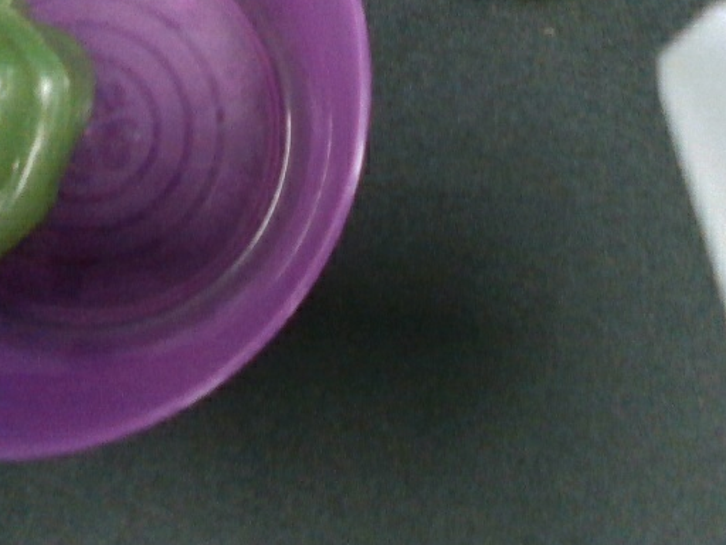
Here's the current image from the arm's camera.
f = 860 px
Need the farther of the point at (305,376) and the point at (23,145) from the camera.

the point at (305,376)

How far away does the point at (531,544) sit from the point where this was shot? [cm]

18.4 cm

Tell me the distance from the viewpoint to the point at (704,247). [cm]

18.3 cm

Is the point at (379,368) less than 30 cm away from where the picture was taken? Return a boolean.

true

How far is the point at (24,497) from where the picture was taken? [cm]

18.5 cm

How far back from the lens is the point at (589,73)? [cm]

18.2 cm

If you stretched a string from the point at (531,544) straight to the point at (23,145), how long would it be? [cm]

12.8 cm

